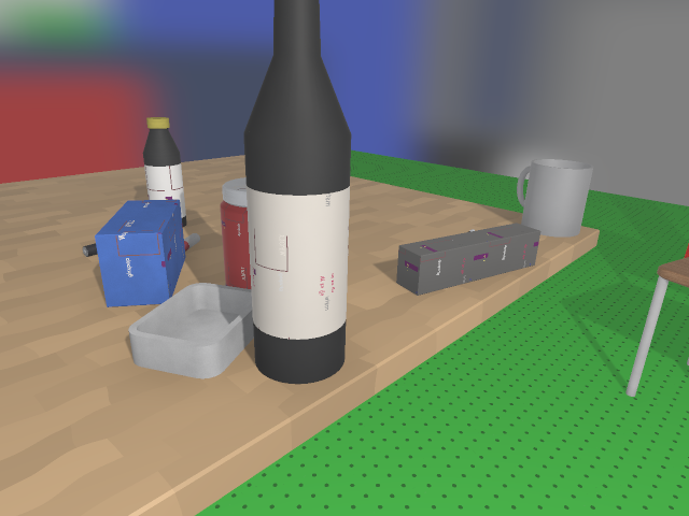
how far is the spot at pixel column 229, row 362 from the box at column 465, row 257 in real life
around 291 mm

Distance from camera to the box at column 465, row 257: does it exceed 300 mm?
yes

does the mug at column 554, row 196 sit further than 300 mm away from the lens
yes

